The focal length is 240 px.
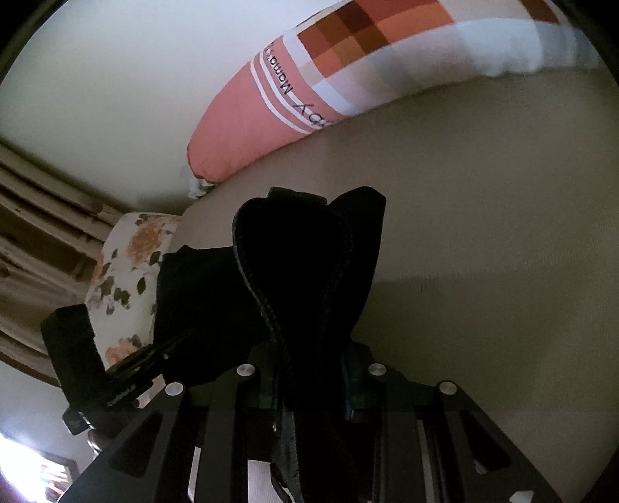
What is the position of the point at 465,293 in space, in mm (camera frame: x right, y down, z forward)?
(113, 22, 143)

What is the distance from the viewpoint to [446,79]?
184 millimetres

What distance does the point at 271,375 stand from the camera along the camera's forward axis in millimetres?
82

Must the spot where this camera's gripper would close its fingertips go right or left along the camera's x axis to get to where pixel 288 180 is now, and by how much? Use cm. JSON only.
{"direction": "left", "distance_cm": 3.0}

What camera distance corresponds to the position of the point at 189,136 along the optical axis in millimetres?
468

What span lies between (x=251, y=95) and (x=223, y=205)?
24.1 centimetres

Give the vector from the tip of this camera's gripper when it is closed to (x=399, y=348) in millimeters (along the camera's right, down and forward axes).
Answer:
(68, 28, 33)

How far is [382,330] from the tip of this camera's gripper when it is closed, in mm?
76

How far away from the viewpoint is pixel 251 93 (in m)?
0.285

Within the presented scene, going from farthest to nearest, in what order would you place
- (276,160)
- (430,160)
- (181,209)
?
(181,209) > (276,160) > (430,160)

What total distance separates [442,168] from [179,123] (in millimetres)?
546

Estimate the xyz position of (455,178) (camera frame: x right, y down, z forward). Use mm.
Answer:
(130, -75, 173)

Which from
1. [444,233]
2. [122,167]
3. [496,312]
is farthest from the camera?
[122,167]

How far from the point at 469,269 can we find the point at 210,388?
17.6 centimetres

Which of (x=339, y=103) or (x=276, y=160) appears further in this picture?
(x=276, y=160)

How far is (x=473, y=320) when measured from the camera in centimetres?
13.3

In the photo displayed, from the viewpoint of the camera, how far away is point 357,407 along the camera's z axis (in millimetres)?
68

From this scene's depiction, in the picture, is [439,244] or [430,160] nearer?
[439,244]

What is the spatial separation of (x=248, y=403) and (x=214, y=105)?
1.539ft

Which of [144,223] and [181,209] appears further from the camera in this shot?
[181,209]

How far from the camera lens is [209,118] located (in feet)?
1.231

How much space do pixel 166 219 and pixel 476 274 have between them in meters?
0.840

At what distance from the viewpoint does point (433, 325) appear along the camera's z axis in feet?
0.497

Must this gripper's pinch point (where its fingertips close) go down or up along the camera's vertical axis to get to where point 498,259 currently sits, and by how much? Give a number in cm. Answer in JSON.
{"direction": "up", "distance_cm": 3.9}

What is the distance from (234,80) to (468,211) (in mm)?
391

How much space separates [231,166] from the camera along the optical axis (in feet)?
1.469

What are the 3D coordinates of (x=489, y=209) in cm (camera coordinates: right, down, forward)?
(14.5, -4.3, 14.6)
